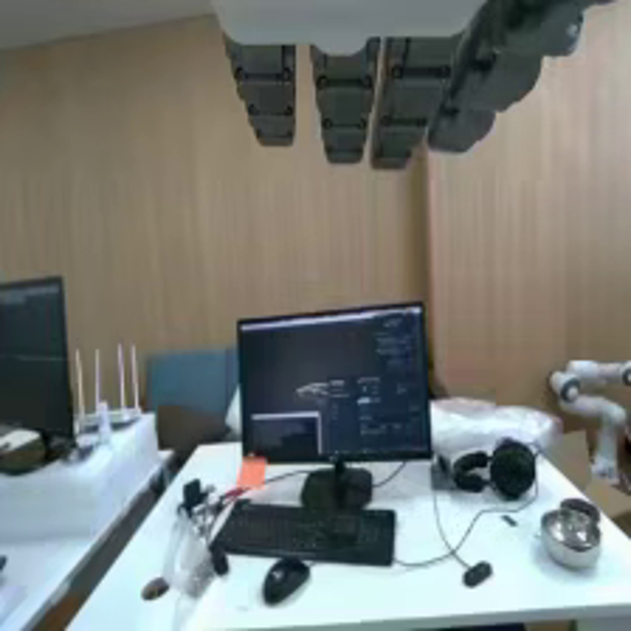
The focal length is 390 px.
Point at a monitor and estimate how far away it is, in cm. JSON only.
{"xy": [336, 381], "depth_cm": 109.8}
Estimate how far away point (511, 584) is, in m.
0.766
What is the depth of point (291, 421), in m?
1.118
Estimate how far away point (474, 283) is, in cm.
264.8
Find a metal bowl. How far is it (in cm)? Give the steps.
Location: (570, 533)
Edge pixels: (542, 538), (598, 538)
Span in the image = 598 - 542 = 56 px
Actual span: about 10.9 cm
Distance = focal length * actual span / span in the image = 390 * 10.9 / 56 = 75.9 cm
